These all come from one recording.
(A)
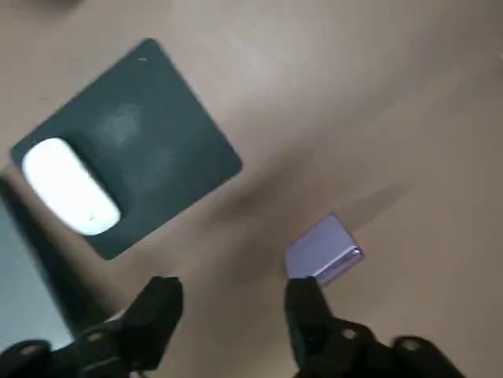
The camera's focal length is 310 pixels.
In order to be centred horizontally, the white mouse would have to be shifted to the right.
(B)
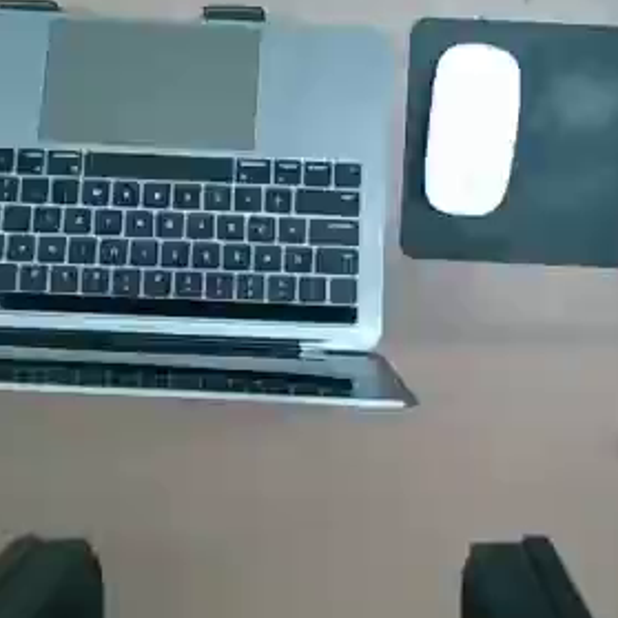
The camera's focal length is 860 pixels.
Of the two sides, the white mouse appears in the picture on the right.
